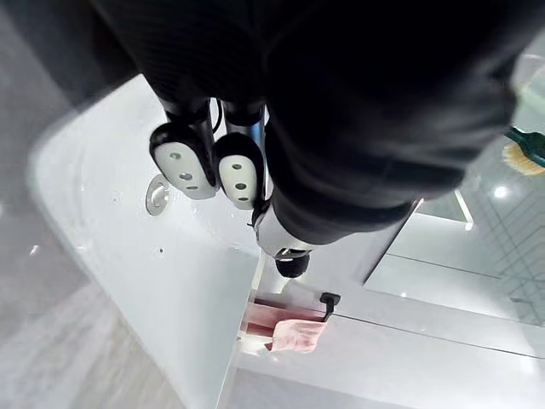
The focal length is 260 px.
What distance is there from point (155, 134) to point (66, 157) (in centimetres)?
7.7

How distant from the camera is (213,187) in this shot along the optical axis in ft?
0.39

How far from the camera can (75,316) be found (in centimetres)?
9.0

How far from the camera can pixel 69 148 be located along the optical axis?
0.13 m

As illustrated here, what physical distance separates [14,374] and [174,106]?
86mm

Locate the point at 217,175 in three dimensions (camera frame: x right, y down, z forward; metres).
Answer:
(-0.026, -0.016, 0.107)

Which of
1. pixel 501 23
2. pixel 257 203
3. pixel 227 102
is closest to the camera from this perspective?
pixel 501 23

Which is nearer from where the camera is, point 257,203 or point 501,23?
point 501,23

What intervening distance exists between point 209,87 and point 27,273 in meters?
0.08

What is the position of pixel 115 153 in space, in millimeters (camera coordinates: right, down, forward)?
(-116, -43, 183)

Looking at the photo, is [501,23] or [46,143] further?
[46,143]

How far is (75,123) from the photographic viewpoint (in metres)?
0.13

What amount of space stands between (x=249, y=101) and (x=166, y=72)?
0.077ft

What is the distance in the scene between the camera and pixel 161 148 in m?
0.09

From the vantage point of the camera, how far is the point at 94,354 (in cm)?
9.7

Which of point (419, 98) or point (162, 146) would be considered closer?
point (419, 98)

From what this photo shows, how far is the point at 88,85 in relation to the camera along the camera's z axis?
79 millimetres

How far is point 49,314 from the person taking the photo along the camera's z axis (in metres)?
0.08

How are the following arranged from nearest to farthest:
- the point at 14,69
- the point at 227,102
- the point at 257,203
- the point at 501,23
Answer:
the point at 501,23 → the point at 14,69 → the point at 227,102 → the point at 257,203

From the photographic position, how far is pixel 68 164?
0.13m

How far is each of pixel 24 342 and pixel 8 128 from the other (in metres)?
0.06

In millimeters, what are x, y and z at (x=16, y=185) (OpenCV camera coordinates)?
(-92, -10, 90)

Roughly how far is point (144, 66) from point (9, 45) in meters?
0.03
